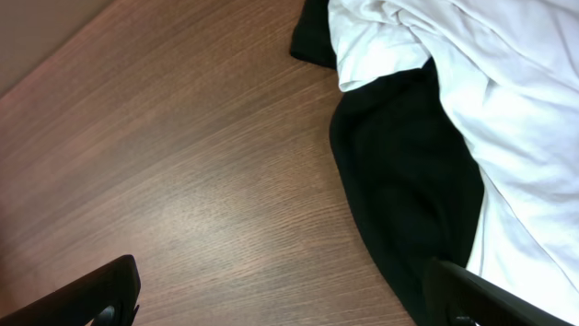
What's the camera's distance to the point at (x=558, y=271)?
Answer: I'd say 8.0 inches.
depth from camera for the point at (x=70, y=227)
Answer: Close to 15.7 inches.
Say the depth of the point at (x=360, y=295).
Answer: Close to 10.2 inches.
